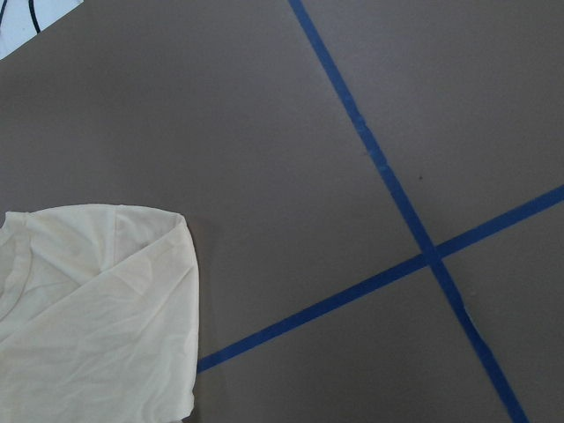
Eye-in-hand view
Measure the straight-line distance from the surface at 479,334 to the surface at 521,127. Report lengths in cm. Approx. 15.7cm.
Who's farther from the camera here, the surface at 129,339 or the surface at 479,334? The surface at 129,339.
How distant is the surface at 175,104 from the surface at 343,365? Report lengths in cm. Approx. 27.9cm.
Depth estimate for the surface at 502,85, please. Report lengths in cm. Approx. 31.5cm.
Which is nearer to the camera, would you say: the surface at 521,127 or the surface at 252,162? The surface at 521,127.
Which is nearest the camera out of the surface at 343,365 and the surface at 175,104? The surface at 343,365.
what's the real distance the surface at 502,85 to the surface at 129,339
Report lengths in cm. Approx. 37.1cm.
